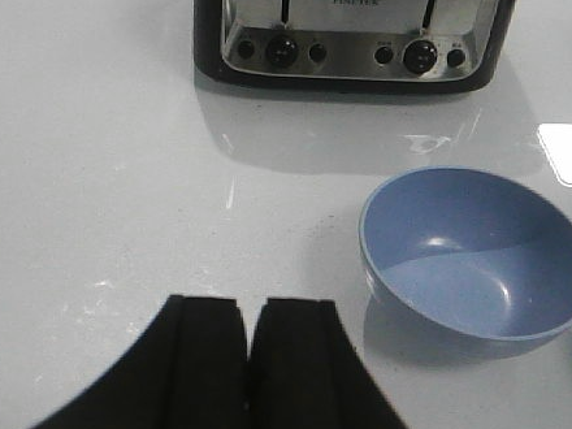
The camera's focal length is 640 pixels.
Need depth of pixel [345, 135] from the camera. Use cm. I'd estimate 53.3 cm.
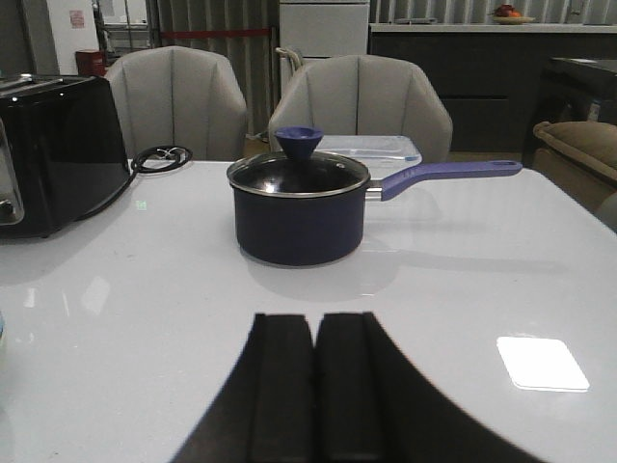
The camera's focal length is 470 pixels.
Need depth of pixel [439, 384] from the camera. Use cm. I'd estimate 37.6 cm.
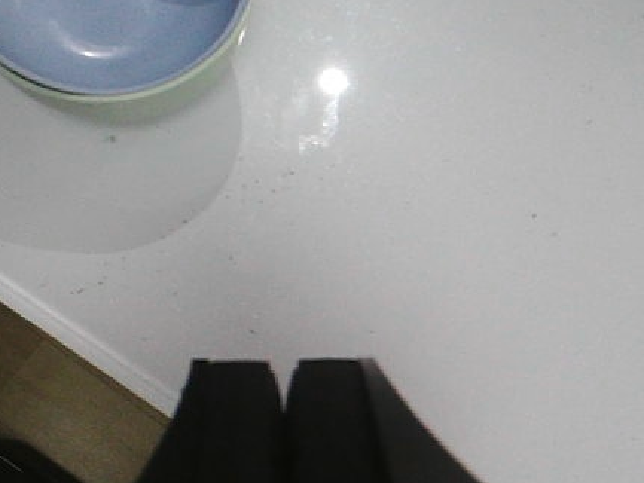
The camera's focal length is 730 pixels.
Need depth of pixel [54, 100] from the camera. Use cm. I'd estimate 30.9 cm.
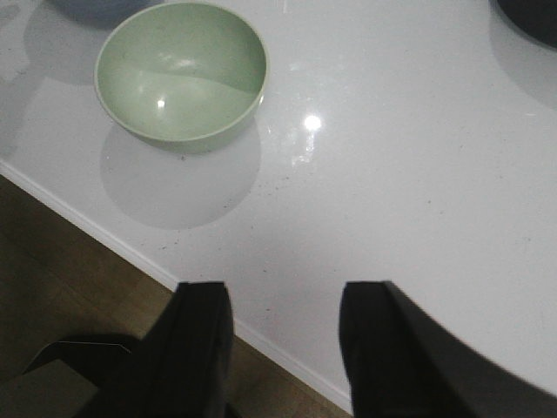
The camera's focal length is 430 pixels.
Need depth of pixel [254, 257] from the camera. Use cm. I'd estimate 33.5 cm.
